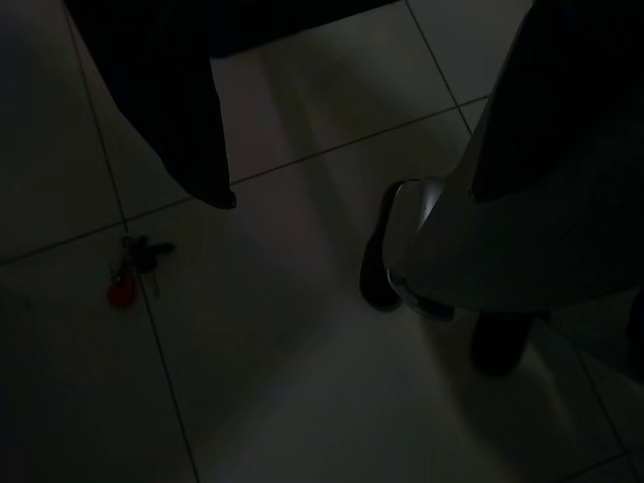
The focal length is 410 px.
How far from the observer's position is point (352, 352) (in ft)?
1.721

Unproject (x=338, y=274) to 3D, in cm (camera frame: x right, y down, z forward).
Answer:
(2.1, 4.9, 53.9)

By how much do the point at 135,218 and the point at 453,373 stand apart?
1.514 ft

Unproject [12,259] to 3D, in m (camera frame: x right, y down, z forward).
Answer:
(-0.407, 0.029, 0.533)

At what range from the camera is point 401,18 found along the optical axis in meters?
0.604

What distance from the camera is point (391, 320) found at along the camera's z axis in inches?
20.76

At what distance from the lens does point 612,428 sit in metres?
0.515

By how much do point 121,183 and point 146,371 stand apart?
25.7cm

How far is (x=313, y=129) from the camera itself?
58.4 cm

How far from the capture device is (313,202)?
0.551 m

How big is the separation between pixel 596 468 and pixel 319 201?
485mm

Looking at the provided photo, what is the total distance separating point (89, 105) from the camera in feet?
1.919

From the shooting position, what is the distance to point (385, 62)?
59.7 cm

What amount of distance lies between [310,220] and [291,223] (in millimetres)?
26

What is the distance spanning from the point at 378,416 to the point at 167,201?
1.304 ft

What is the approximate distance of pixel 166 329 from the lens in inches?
20.63

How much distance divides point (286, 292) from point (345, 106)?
277 millimetres

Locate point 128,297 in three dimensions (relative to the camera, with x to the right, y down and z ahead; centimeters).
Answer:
(-25.1, 7.8, 52.5)
